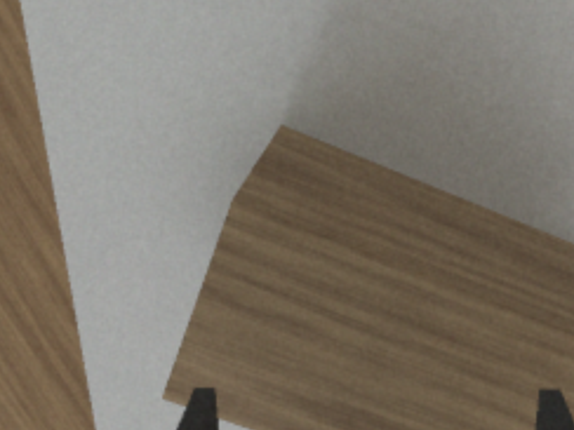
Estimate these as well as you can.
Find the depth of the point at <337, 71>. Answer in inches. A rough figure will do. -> It's roughly 7 in from the lens.
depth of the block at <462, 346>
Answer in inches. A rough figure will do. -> I'd say 5 in.
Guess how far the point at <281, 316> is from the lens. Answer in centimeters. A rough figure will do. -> 14 cm.
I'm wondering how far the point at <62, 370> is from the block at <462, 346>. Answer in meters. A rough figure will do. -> ~0.14 m
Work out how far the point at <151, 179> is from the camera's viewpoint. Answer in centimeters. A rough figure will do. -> The point at <151, 179> sits about 20 cm away.
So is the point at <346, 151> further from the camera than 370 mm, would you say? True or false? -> False
